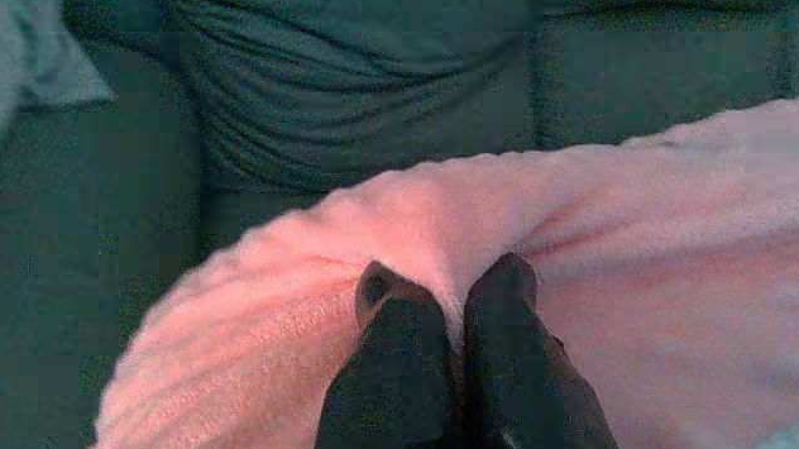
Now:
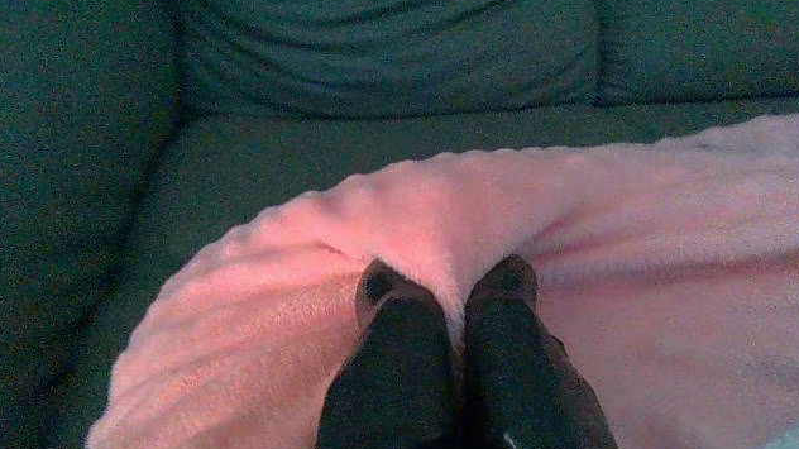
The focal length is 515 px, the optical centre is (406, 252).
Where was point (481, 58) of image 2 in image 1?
[440, 144]
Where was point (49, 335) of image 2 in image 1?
hidden
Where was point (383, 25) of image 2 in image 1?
[366, 123]
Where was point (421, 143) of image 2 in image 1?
hidden
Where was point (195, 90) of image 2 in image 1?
[213, 171]
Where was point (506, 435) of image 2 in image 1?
on the gripper
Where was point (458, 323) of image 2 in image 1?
moved
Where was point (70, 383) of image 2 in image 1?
hidden
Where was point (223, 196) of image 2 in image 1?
hidden
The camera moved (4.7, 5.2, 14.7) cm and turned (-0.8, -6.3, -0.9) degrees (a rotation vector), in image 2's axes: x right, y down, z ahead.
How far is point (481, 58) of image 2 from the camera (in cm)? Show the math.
In image 1: (440, 144)
Lens distortion: small
Without the rotation = (440, 144) rotated by (0.8, 6.3, 0.9) degrees = (500, 136)
Shift in y = 136 − 58 = 78 px
Pixels from centre = 136 − 252 = -116 px
Depth = (focal length × move down − pixels from centre × move ahead) ÷ shift = (515 × 5.2 − (-116) × 14.7) ÷ 78 = (2678 − (-1705.2)) ÷ 78 = 4383.2 ÷ 78 = 56.2 cm
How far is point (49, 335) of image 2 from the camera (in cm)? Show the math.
In image 1: hidden, so can't triangulate
Depth ≈ 24.8 cm
